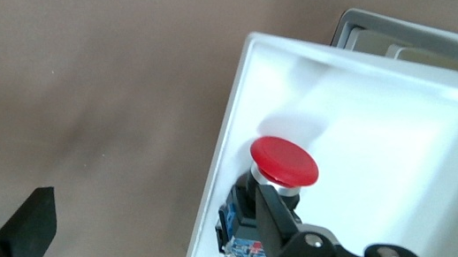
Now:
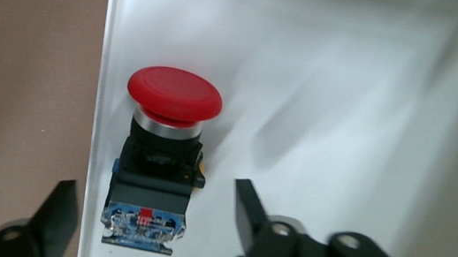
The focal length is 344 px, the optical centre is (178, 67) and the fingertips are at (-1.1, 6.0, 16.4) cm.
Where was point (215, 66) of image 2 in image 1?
[302, 134]
